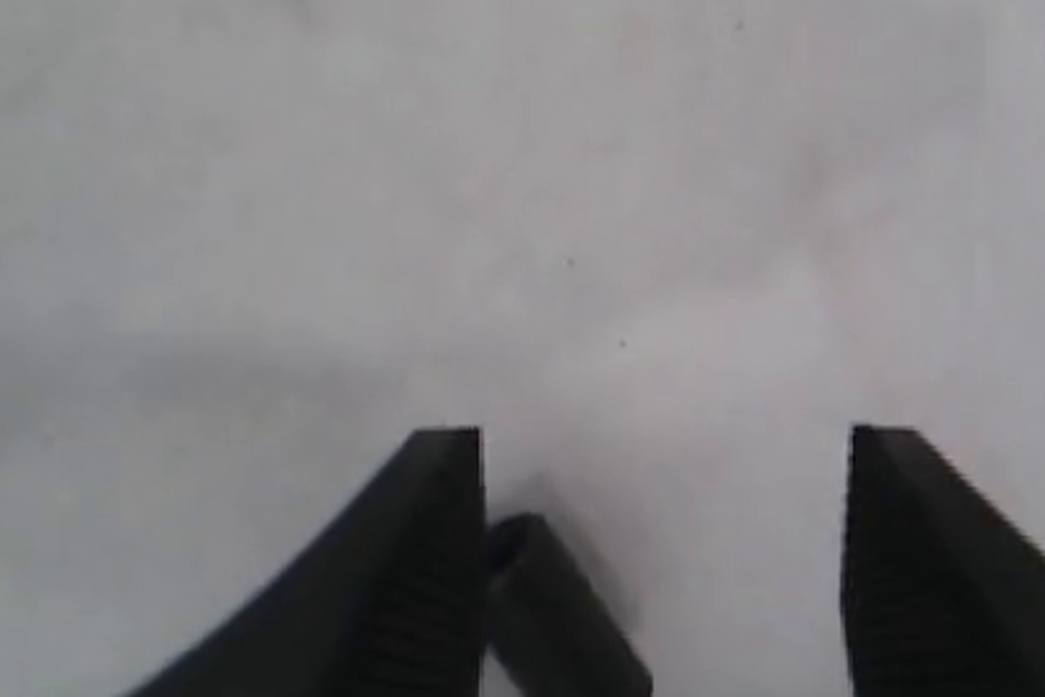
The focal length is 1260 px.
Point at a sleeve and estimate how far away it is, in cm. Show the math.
Pixel: (564, 634)
Endpoints: (503, 666), (603, 600)
Apparent size = sqrt((603 - 503)^2 + (666 - 600)^2) = 120 px
Physical size ≈ 1.8 cm
Depth = focal length * physical size / apparent size = 1260 * 1.8 / 120 = 18.9 cm
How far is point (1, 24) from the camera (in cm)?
16.9
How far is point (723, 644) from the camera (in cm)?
21.5
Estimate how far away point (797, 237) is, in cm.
21.8
